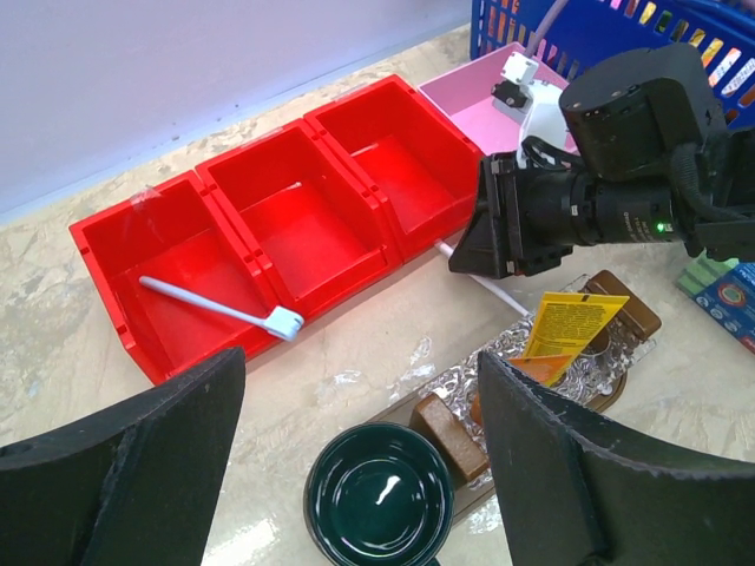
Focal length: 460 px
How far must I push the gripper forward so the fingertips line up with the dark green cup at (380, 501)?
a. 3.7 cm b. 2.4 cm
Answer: b
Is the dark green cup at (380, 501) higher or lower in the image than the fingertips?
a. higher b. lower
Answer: b
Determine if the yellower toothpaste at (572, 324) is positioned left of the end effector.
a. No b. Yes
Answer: a
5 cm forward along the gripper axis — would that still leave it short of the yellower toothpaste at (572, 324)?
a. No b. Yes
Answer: b
